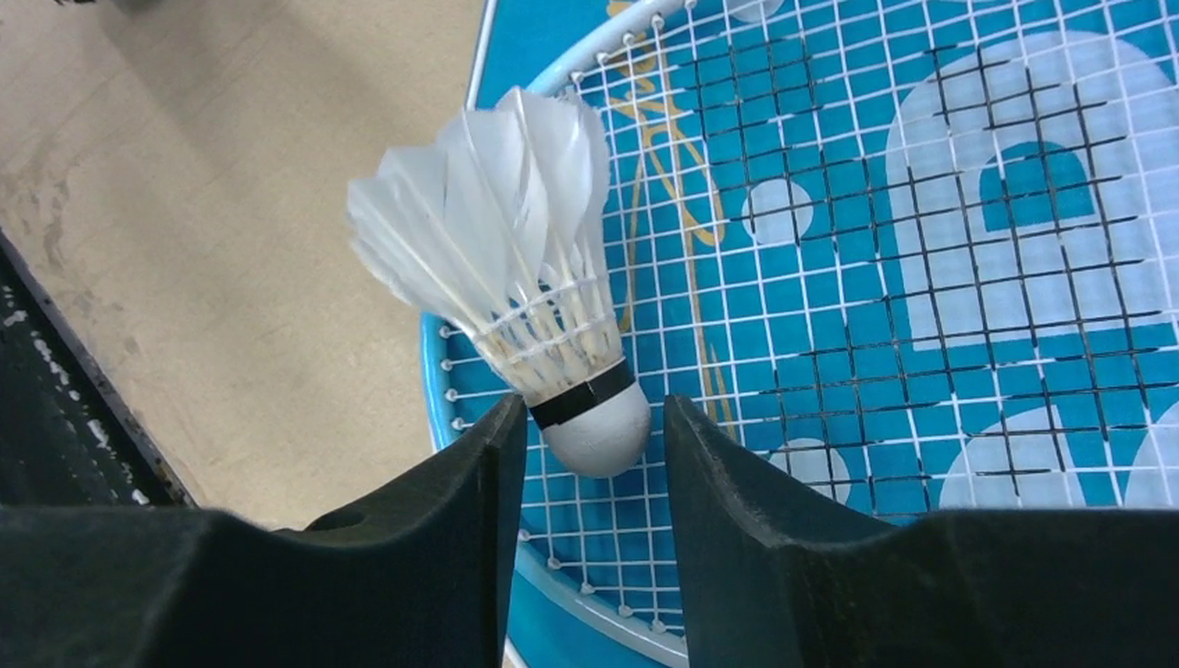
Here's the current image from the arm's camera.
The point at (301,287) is 0 in above the table.
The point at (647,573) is 1 in above the table.
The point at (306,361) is 0 in above the table.
